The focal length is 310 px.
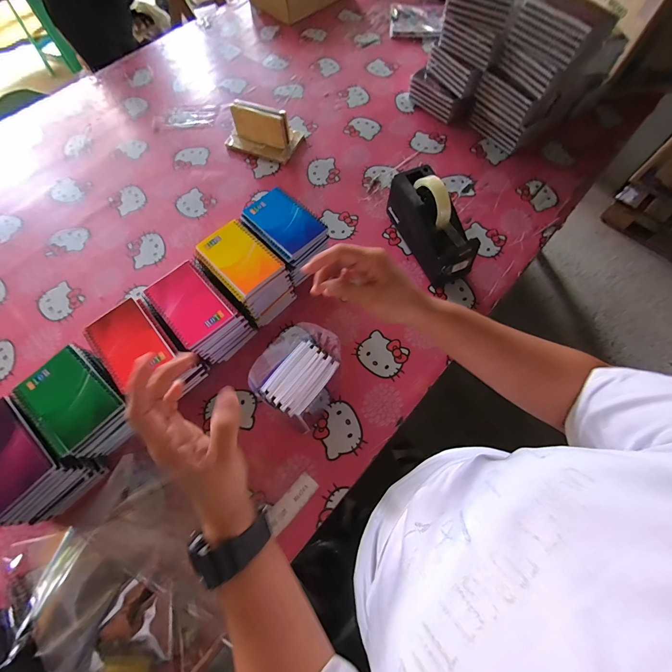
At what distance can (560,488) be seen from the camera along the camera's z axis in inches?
8.10

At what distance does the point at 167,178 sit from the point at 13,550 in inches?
27.84

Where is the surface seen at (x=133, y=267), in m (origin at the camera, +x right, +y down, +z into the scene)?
(-0.395, -0.135, 0.613)

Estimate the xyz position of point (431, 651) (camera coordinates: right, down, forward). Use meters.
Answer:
(0.054, 0.179, 0.178)

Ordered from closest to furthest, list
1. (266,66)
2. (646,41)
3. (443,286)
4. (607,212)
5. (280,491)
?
(280,491) < (443,286) < (646,41) < (266,66) < (607,212)

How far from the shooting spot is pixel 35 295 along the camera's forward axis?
593 millimetres

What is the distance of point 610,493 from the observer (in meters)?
0.19

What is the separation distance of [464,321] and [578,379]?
0.13m

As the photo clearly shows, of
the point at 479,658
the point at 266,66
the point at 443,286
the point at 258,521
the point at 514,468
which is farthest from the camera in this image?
the point at 266,66

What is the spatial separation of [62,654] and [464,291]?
74.6cm

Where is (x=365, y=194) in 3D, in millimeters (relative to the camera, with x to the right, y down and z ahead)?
(64, -306, 679)

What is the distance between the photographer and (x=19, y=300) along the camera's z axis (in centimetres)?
59.1

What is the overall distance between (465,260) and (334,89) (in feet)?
2.05

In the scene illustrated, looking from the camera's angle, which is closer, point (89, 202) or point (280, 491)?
point (280, 491)

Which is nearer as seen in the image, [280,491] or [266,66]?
[280,491]

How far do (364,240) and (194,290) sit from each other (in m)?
0.33

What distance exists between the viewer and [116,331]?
1.519ft

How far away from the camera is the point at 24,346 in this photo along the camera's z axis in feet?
1.83

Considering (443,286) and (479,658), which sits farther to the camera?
(443,286)

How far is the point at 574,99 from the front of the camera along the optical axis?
67.8cm

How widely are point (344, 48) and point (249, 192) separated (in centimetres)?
58.3

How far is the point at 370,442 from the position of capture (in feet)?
1.59

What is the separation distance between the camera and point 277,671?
0.798 feet
